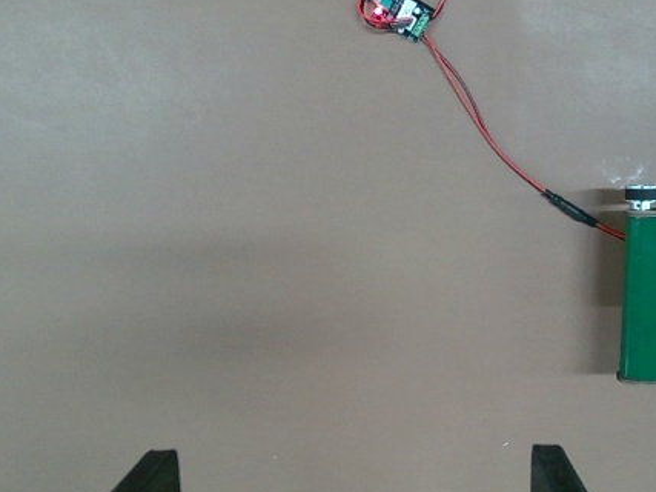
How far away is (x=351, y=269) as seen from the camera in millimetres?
607

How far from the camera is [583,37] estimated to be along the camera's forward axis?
52.7 cm

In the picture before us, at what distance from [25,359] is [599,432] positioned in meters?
0.62

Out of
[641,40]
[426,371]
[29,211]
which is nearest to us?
[641,40]

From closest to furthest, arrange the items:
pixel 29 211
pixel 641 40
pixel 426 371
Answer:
pixel 641 40 < pixel 426 371 < pixel 29 211

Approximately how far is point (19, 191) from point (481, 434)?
1.790 ft

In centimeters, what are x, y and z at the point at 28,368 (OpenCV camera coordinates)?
(-32.5, 13.3, 69.2)

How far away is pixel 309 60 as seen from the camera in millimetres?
576

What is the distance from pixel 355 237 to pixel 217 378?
21.6cm

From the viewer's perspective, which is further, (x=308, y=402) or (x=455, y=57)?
(x=308, y=402)

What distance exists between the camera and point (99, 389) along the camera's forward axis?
0.68m

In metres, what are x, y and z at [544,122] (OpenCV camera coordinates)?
(0.207, -0.118, 0.547)

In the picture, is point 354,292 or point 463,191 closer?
point 463,191

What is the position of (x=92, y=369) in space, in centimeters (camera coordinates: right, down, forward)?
(-25.2, 13.4, 67.9)

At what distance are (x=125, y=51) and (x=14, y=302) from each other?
295 mm

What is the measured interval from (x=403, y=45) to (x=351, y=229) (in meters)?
0.18

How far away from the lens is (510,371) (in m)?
0.60

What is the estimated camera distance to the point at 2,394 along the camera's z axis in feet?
2.31

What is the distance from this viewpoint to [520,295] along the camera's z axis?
22.91 inches

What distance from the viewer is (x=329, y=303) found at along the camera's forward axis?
2.026 ft

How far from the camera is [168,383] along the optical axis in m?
0.67
